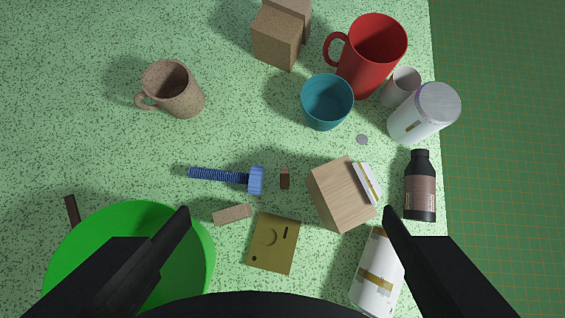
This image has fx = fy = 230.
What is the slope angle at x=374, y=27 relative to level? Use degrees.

90

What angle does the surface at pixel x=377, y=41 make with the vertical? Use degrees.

1

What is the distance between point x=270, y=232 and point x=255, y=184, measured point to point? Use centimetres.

8.8

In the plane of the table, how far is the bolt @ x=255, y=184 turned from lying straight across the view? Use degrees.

8

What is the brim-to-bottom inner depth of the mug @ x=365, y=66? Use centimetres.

11.7

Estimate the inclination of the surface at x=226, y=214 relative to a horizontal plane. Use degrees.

0

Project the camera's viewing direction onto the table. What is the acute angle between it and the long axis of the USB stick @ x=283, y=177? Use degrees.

2

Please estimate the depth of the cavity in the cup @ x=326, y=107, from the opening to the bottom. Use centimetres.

6.0

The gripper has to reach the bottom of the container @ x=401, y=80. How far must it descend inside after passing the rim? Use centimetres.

6.5

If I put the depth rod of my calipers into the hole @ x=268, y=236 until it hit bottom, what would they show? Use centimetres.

0.4

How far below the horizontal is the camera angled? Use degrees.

77

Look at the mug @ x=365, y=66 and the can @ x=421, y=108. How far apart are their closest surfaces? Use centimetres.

5.0

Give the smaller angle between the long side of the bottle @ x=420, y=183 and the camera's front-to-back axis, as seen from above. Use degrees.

10

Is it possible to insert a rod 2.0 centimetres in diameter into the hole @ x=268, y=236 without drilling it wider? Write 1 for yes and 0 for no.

1

